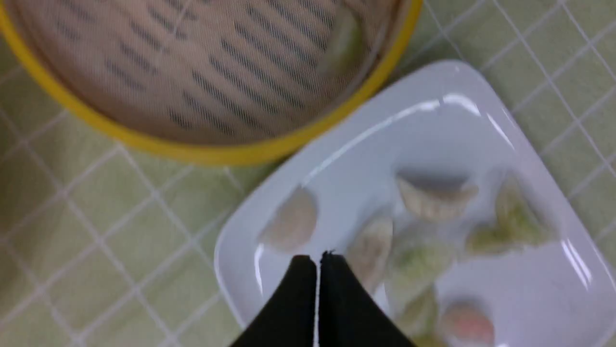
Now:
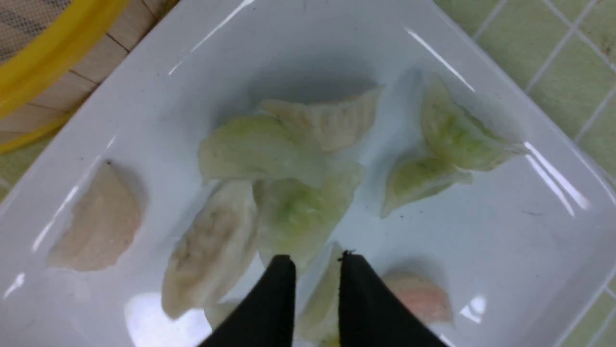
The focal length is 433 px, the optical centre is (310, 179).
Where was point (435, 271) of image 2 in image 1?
[487, 306]
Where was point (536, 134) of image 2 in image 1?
[571, 229]
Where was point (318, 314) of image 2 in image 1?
[409, 315]
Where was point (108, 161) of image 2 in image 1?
[300, 184]
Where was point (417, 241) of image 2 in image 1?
[478, 282]
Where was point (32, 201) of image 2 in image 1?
[258, 202]
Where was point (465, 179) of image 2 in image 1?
[519, 249]
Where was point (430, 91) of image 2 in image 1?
[506, 186]
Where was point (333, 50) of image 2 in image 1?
[449, 147]
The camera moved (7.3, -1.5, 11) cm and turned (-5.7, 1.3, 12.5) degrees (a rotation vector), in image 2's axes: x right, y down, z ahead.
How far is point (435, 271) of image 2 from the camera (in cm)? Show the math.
Match in image 1: (487, 306)
Lens distortion: small
With the camera's turn undone = (487, 306) rotated by (5.7, -1.3, -12.5) degrees = (490, 221)
Parallax in x = 490 - 435 = 55 px
Pixels from centre = 490 - 310 = 180 px
Depth = (focal length × move right - pixels from centre × move ahead) / parallax = (433 × 7.3 - 180 × 11) / 55 = (3160.9 - 1980) / 55 = 1180.9 / 55 = 21.5 cm
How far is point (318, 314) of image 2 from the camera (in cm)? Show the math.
Match in image 1: (409, 315)
Lens distortion: small
With the camera's turn undone = (409, 315) rotated by (5.7, -1.3, -12.5) degrees = (418, 246)
Parallax in x = 418 - 318 = 100 px
Pixels from centre = 418 - 310 = 108 px
Depth = (focal length × move right - pixels from centre × move ahead) / parallax = (433 × 7.3 - 108 × 11) / 100 = (3160.9 - 1188) / 100 = 1972.9 / 100 = 19.7 cm
